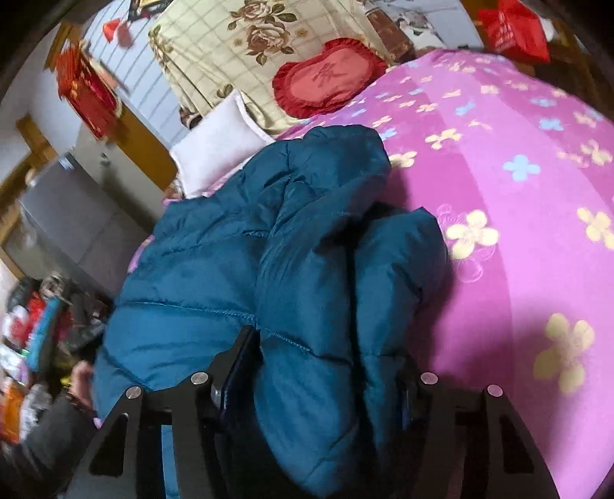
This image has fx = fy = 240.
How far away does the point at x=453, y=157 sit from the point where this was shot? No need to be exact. 7 inches.
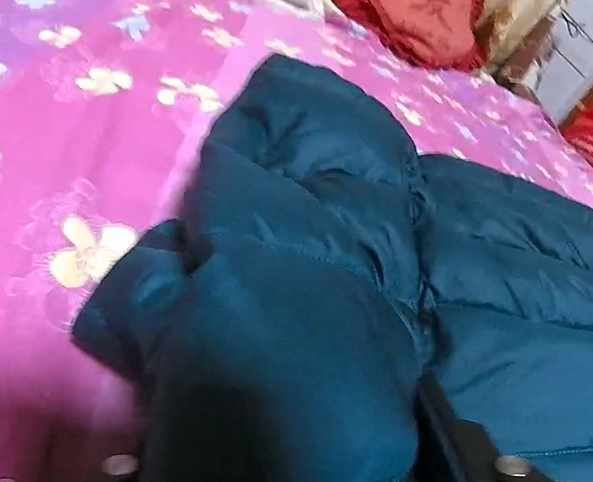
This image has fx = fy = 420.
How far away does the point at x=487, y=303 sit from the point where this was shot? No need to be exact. 6 inches.
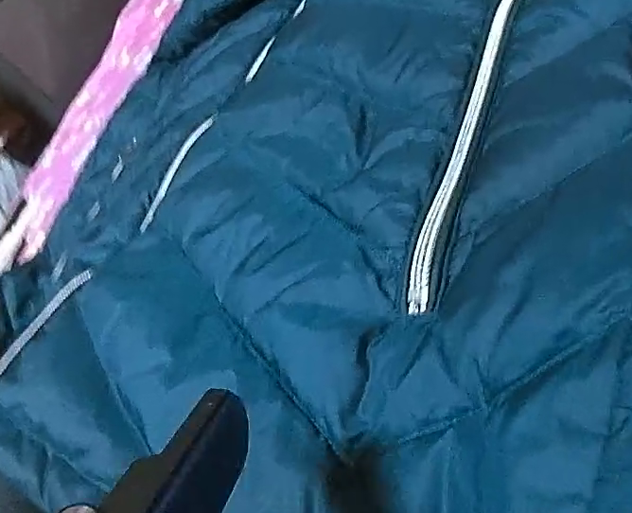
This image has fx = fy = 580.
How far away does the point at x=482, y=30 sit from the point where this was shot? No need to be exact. 8 inches.
